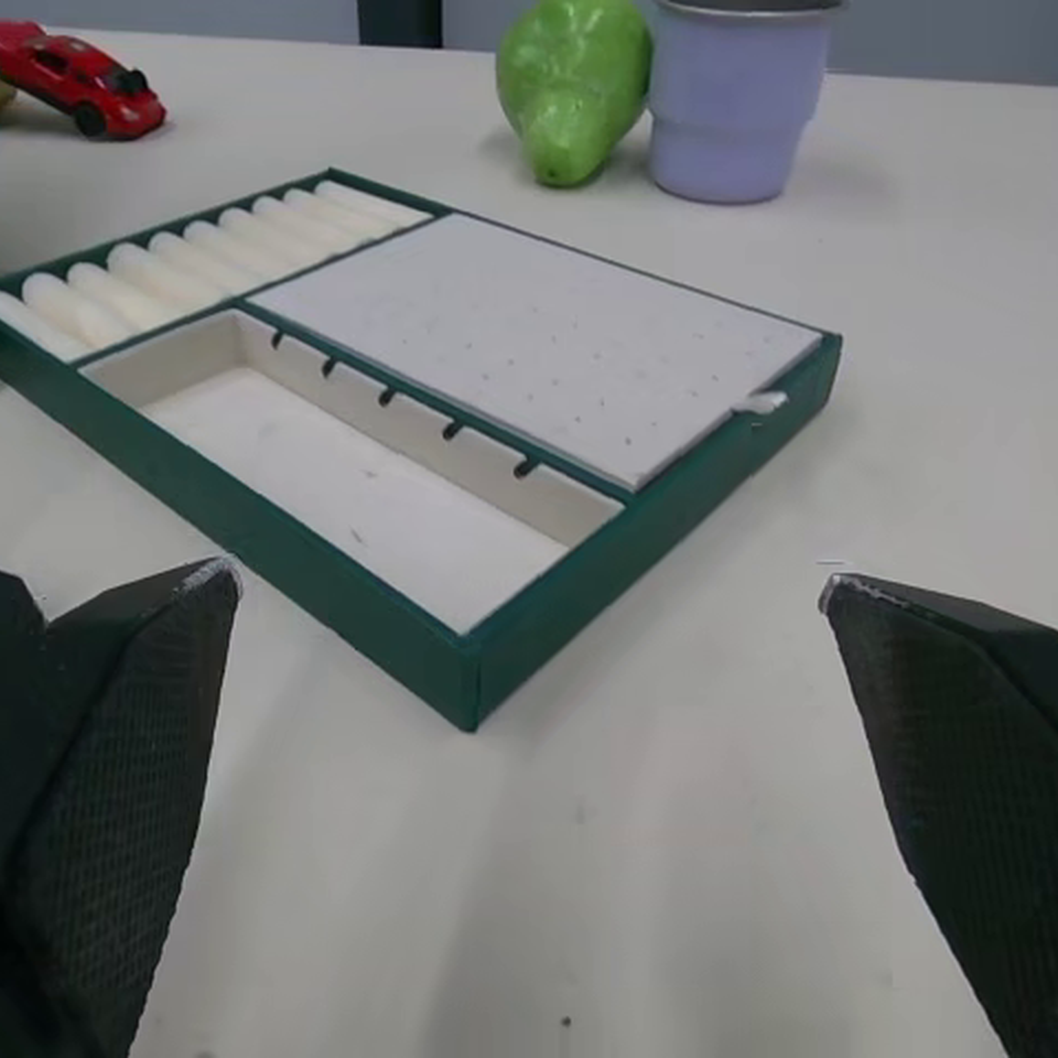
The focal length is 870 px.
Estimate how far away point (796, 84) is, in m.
0.339
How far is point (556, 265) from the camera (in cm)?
27.5
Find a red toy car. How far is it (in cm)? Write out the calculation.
Position in the image: (73, 80)
Endpoints: (52, 105), (87, 44)
Apparent size = sqrt((87 - 52)**2 + (105 - 44)**2) = 70 px
Actual size ~ 3.7 cm
Distance from the camera = focal length * actual size / apparent size = 870 * 3.7 / 70 = 46.0 cm
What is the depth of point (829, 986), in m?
0.128
